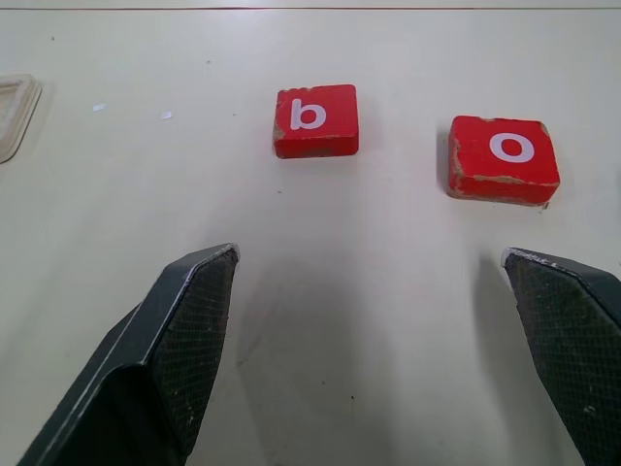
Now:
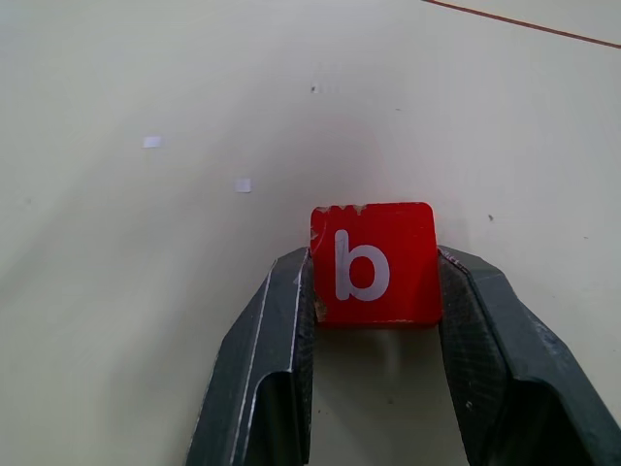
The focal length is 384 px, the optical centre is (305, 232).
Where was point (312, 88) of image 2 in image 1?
[203, 56]
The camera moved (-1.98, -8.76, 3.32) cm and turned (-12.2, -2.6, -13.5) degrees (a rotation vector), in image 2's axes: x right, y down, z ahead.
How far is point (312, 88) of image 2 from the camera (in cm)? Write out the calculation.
In image 1: (203, 56)
Lens distortion: small
With the camera's turn undone = (203, 56) rotated by (12.2, 2.6, 13.5) degrees = (268, -73)
Disparity in y = -73 − 88 = -161 px
Pixels from centre = -73 − 232 = -305 px
Depth = (focal length × move down − pixels from centre × move ahead) / disparity = (384 × (-8.76) − (-305) × 3.32) / (-161) = (-3363.84 − (-1012.6)) / (-161) = -2351.24 / (-161) = 14.6 cm
